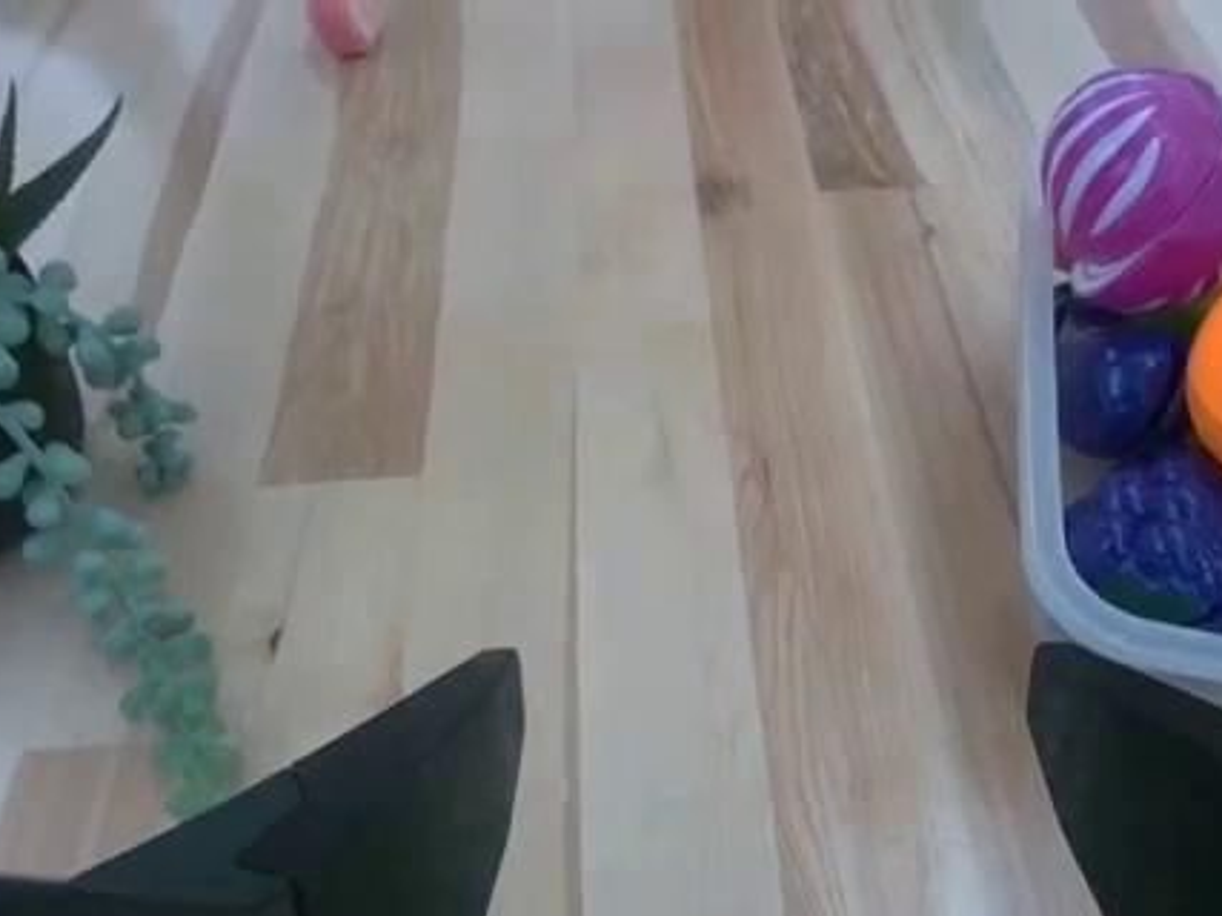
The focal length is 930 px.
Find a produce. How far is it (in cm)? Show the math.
Pixel: (1160, 147)
Edge pixels: (1160, 72), (1160, 307)
Size in pixels = 307 − 72 = 235 px
Real size ≈ 5.3 cm
Distance = focal length × real size ÷ size in pixels = 930 × 5.3 ÷ 235 = 21.0 cm
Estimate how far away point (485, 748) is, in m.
0.091
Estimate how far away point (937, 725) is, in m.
0.223
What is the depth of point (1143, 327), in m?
0.225
